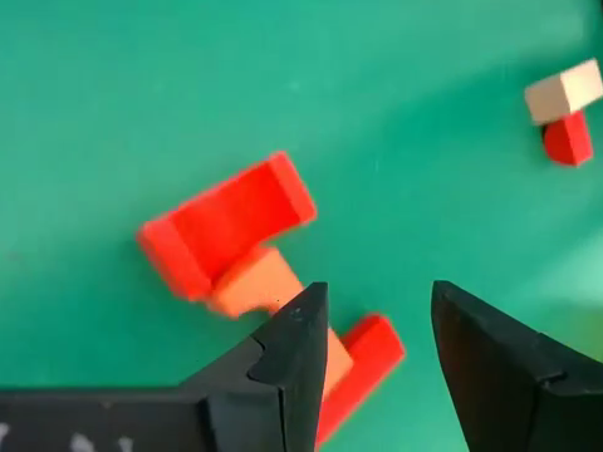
**Question:** I'd like the distance from the camera to the small red block at x=371, y=358. Report lengths in cm.
**Answer:** The small red block at x=371, y=358 has a depth from the camera of 19.1 cm.

**Question:** Less than 11 cm from the camera: is that where the red U-shaped block at x=225, y=216 is?
**Answer:** Nope.

**Question:** Looking at this photo, what's the depth of the surface at x=518, y=43 in cm?
**Answer:** From where the picture was taken, the surface at x=518, y=43 is about 28.8 cm away.

